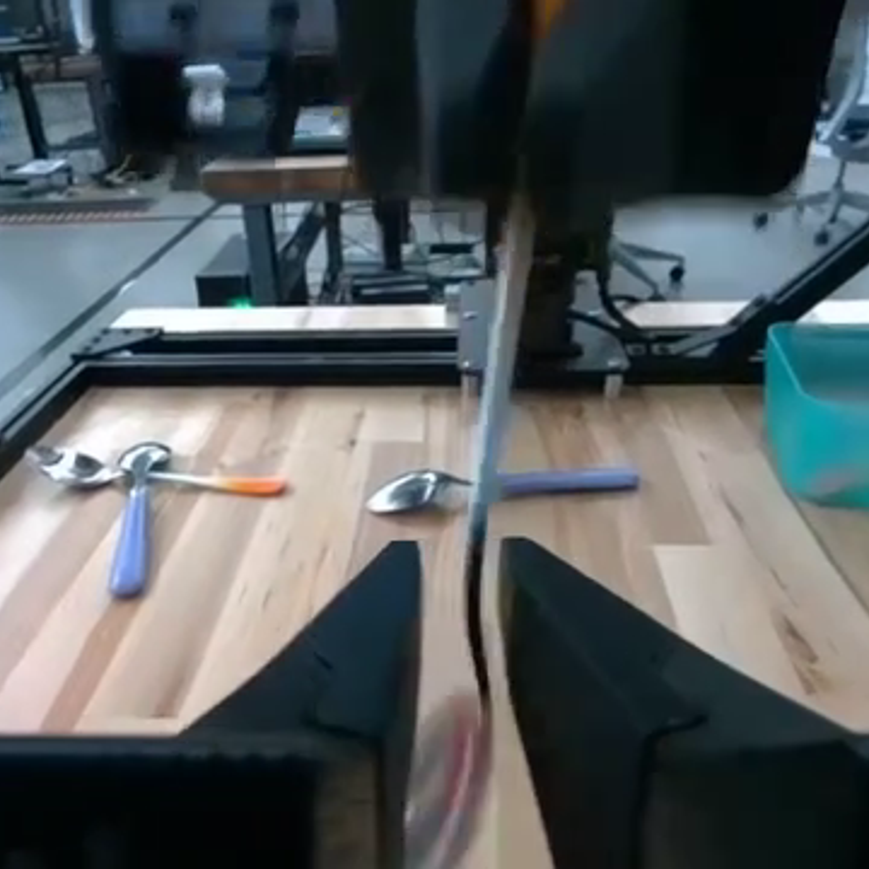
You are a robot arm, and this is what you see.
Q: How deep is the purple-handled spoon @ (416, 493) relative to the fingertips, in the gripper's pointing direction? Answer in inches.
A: 13
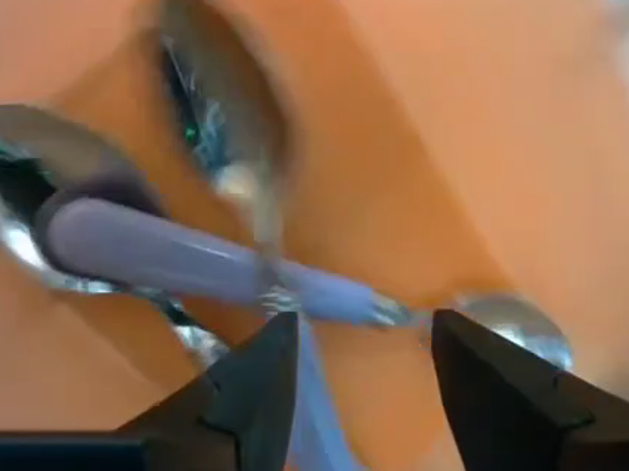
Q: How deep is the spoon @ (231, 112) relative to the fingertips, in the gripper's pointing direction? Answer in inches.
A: 1
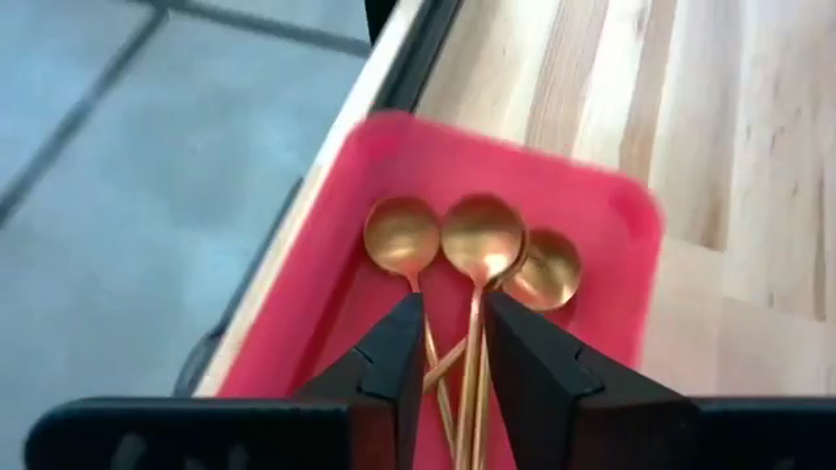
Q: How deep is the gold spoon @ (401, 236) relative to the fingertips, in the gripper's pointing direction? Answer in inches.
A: 4
